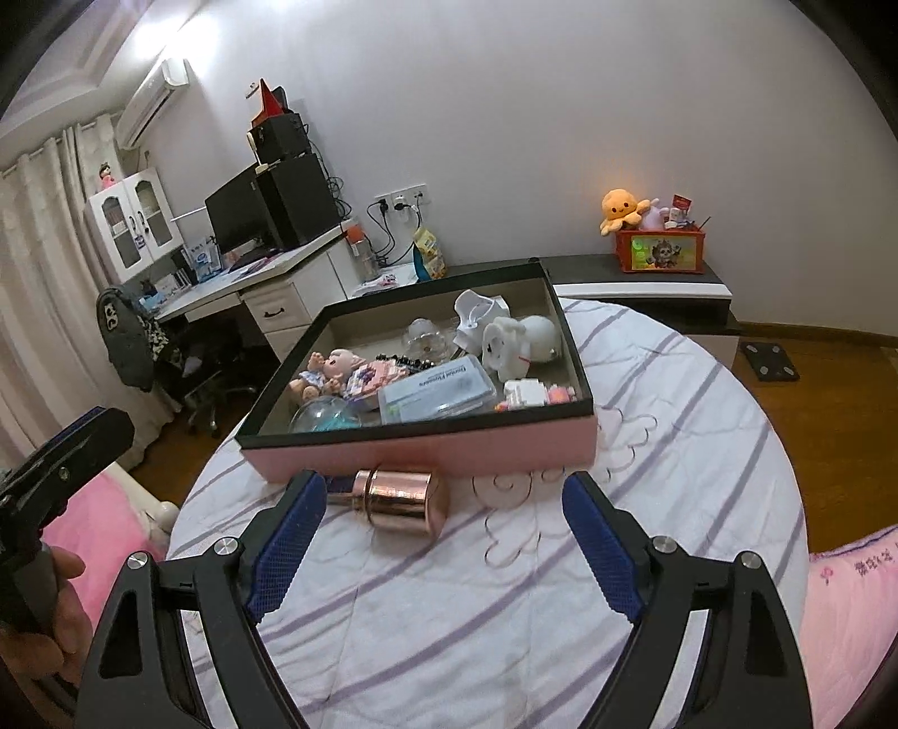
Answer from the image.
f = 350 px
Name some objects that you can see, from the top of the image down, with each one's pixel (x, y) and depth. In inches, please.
1. black speaker: [281, 137]; 39.3 in
2. black speaker: [300, 206]; 46.3 in
3. orange octopus plush: [619, 207]; 37.5 in
4. black computer monitor: [236, 212]; 54.0 in
5. white elephant toy: [511, 345]; 10.7 in
6. baby doll: [322, 375]; 13.4 in
7. clear plastic case: [462, 386]; 10.5 in
8. pink box: [558, 435]; 8.0 in
9. rose gold metal cylinder: [418, 503]; 7.6 in

